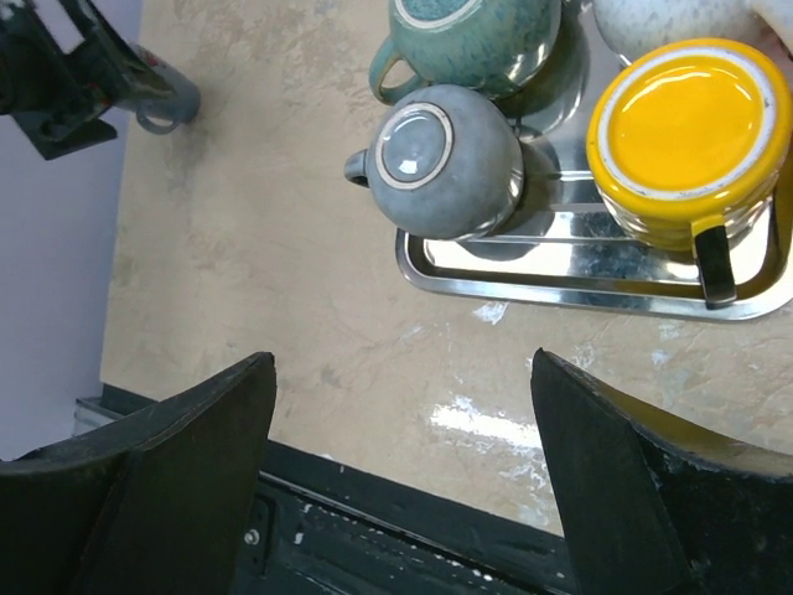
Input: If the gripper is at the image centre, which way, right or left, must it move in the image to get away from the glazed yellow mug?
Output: Left
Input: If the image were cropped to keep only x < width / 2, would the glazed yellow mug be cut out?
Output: Yes
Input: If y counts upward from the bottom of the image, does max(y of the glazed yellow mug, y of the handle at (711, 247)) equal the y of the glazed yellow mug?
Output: Yes
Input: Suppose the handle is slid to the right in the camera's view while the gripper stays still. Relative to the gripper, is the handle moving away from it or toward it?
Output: Away from it
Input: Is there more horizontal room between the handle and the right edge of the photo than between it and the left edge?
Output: No
